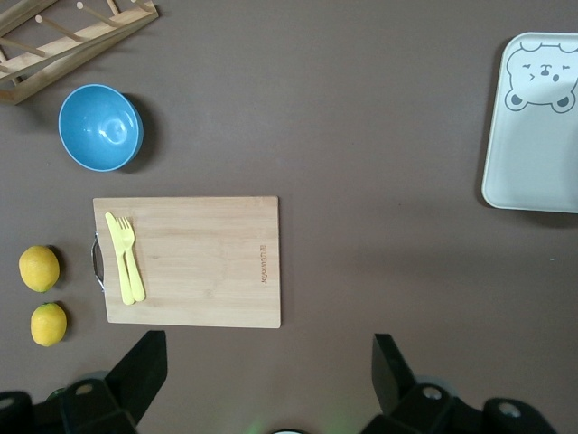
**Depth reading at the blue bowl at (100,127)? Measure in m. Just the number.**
0.585

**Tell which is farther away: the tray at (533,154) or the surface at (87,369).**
surface at (87,369)

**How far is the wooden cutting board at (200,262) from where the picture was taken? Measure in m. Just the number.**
0.622

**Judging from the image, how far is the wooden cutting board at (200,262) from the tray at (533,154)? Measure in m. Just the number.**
0.582

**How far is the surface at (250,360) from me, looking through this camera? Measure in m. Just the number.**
0.659

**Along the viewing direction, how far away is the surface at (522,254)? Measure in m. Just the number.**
0.585

